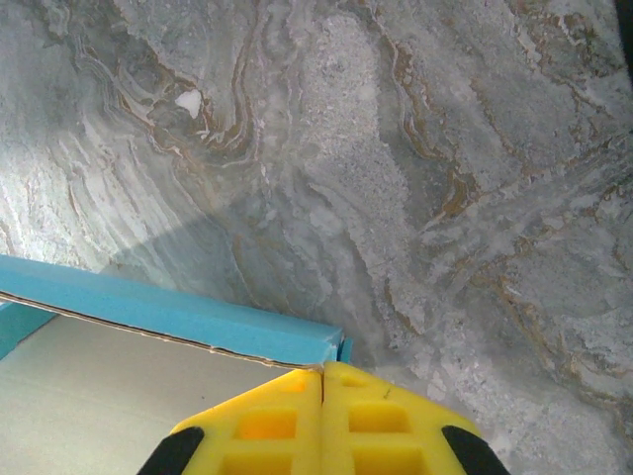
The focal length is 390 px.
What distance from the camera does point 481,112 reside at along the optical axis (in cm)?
25.4

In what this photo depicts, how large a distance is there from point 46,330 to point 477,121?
0.330 m

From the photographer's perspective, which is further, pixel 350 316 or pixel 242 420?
pixel 350 316

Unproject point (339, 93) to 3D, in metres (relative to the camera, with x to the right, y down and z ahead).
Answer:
(0.015, -0.100, 0.267)

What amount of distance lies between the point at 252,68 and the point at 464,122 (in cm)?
15.3

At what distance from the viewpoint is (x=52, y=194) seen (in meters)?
0.284

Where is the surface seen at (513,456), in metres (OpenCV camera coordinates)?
(0.115, 0.129, 0.225)

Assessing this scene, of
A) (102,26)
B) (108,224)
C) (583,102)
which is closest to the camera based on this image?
(583,102)

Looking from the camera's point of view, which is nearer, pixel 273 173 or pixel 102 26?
pixel 273 173

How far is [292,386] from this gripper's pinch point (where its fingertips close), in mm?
14

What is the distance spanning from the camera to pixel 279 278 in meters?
0.256

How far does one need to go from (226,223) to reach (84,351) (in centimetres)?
13.2

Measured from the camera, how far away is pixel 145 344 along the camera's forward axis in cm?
25.8

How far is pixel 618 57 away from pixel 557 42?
0.038 meters

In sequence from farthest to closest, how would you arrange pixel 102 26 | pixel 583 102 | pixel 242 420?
pixel 102 26, pixel 583 102, pixel 242 420

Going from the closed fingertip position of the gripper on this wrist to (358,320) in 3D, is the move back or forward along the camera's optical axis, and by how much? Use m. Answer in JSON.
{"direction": "forward", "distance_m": 0.153}

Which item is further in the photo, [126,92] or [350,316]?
[126,92]

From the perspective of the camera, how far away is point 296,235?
25.8 cm

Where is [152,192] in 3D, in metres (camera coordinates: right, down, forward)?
(-0.118, -0.032, 0.275)

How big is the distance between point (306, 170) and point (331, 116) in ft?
0.138

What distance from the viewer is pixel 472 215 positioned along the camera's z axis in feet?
0.806

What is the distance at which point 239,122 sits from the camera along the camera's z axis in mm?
274

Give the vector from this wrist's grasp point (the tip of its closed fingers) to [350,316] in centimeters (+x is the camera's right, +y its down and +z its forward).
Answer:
(2.0, 1.5, 15.4)

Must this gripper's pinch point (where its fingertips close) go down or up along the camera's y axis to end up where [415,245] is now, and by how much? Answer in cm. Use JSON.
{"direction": "up", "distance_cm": 3.0}

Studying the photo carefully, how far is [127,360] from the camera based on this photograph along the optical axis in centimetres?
25.9

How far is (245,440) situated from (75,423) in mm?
260

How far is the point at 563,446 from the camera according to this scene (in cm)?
22.2
